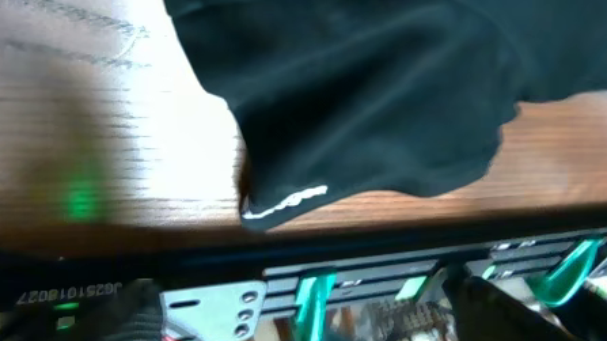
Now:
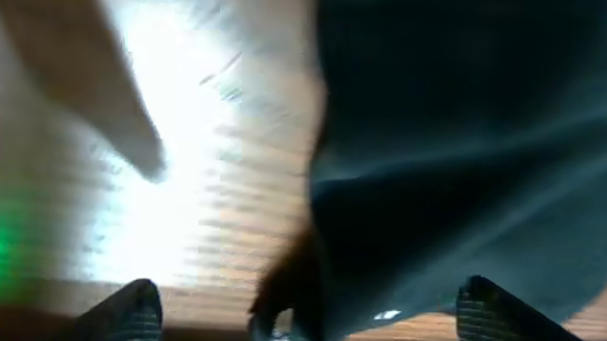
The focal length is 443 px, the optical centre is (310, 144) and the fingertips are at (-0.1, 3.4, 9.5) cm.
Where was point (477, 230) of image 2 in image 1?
[342, 118]
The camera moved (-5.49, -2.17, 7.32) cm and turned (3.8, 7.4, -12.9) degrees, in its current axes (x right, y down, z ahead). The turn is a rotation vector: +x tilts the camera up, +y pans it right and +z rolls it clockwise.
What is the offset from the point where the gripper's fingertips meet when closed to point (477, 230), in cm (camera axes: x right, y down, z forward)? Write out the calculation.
In image 1: (342, 118)
Lens distortion: small
Corrected for the turn = (342, 118) rotated by (-3.8, -7.4, 12.9) degrees = (287, 149)
Disparity in x = 287 - 477 = -190 px
Pixels from centre = 287 - 310 = -23 px
Depth = (focal length * move right - pixels from centre * move ahead) / disparity = (443 * (-5.49) - (-23) * 7.32) / (-190) = (-2432.07 - (-168.36)) / (-190) = -2263.71 / (-190) = 11.9 cm
Right of the camera = (x - centre x) * depth / focal length = (477 - 310) * 11.9 / 443 = 4.5 cm
Down from the camera = (y - centre y) * depth / focal length = (230 - 144) * 11.9 / 443 = 2.3 cm
From the fingertips = (right, down, depth) - fingertips = (4.5, 2.3, 11.9) - (-0.1, 3.4, 9.5) = (4.6, -1.1, 2.4) cm
If I closed now, would that point be between the fingertips? no
